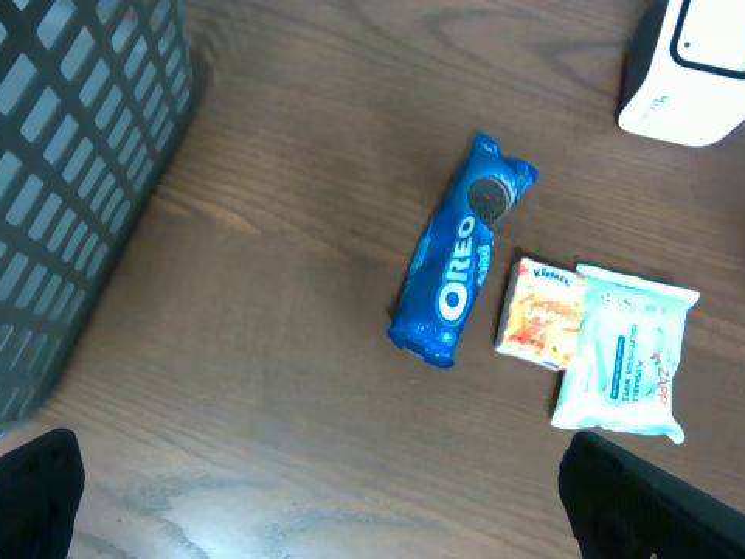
Operator: Say whether the arm needs to shift left or right to align with the blue biscuit packet at (450,263). Tell me briefly.
Robot: Right, no doubt.
Operator: how far ahead of the gripper tips is the small orange packet at (544,300) along its axis
Tell me briefly.
Robot: 0.255 meters more.
Operator: Tell me whether the small orange packet at (544,300) is left or right of the end effector. Answer in a sentence.
Robot: Pretty sure it's right.
Operator: Forward distance along the tool axis, fingertips to the blue biscuit packet at (450,263)? Tell me briefly.
Robot: Roughly 0.277 meters ahead of the tips.
